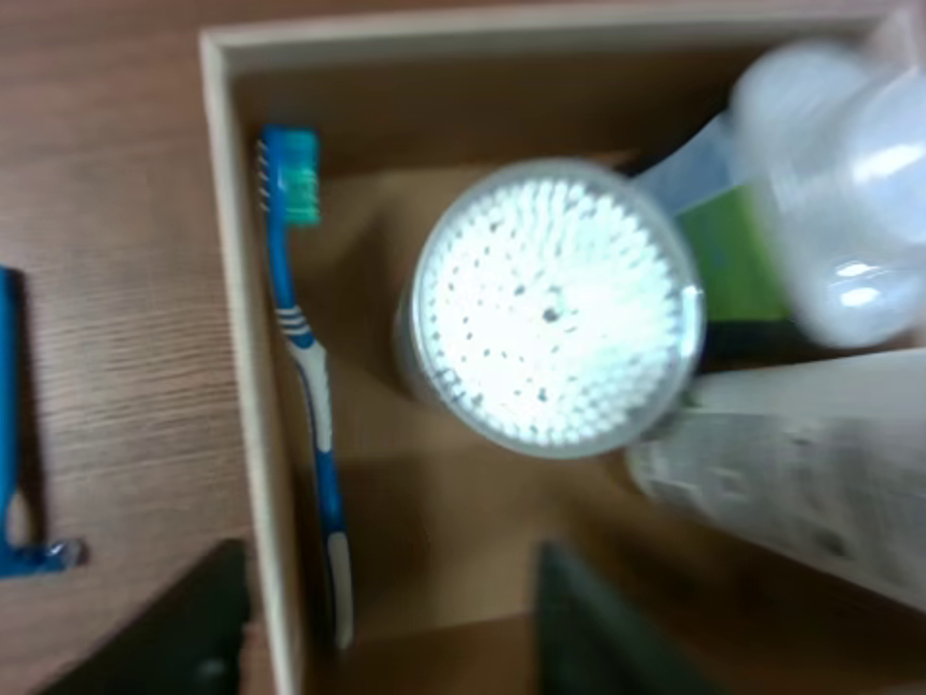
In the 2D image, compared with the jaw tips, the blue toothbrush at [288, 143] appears higher.
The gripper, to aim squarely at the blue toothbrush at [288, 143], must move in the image up.
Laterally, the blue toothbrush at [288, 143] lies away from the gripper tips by 3.1 cm to the left.
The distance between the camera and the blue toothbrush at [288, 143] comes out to 18.7 cm.
